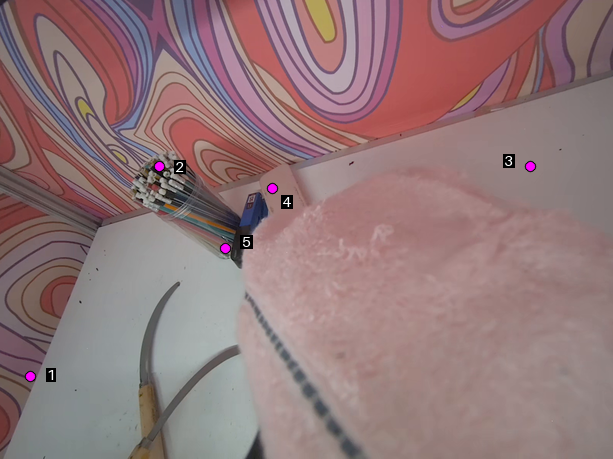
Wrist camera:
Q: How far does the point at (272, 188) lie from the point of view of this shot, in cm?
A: Approx. 49.0 centimeters.
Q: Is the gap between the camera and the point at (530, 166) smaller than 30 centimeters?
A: No.
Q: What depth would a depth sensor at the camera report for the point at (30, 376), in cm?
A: Approx. 58.3 centimeters.
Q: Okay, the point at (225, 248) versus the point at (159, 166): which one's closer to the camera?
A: The point at (159, 166).
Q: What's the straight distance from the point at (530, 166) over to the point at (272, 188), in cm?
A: Approx. 40.9 centimeters.
